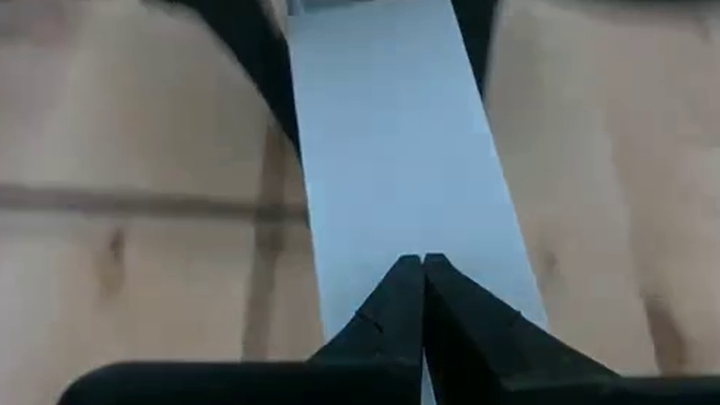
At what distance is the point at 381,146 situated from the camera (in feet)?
0.384

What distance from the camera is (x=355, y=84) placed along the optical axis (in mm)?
125

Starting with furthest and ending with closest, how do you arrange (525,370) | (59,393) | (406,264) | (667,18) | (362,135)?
(667,18), (59,393), (362,135), (406,264), (525,370)

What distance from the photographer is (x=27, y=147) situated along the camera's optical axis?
179 millimetres

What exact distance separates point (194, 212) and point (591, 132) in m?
0.142

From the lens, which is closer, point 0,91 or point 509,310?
point 509,310

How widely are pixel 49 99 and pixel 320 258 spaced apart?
0.484ft

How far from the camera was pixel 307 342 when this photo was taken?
0.147 m

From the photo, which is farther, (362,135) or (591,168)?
(591,168)

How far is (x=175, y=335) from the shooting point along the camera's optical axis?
15.1 centimetres

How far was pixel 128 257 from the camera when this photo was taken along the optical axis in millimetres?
161

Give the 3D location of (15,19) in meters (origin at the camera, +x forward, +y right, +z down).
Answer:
(0.201, -0.146, -0.077)

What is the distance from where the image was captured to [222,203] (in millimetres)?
165

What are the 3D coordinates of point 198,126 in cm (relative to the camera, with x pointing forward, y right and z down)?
(17.6, -5.9, -2.8)

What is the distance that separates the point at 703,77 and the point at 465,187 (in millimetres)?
125

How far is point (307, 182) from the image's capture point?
0.114 metres

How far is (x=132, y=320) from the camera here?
0.154 metres

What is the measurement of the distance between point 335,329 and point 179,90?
0.125m

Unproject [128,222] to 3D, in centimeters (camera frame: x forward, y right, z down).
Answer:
(16.6, -8.0, 0.7)

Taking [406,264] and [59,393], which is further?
[59,393]

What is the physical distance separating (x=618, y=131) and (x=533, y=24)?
0.054 m

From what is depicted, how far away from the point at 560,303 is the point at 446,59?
0.270 ft

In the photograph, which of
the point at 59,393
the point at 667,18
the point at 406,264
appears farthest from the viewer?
the point at 667,18
